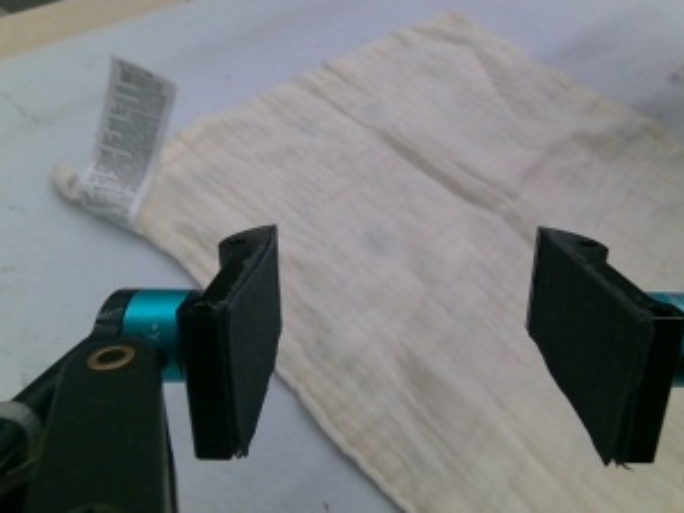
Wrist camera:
### If the image were rotated a full 360 degrees, which side would the cloth at [445, 181] be on, right or left?
right

### Using clock directions with 12 straight ahead, is the cloth at [445, 181] nearer 9 o'clock or 3 o'clock for someone in front of the camera facing it?
9 o'clock

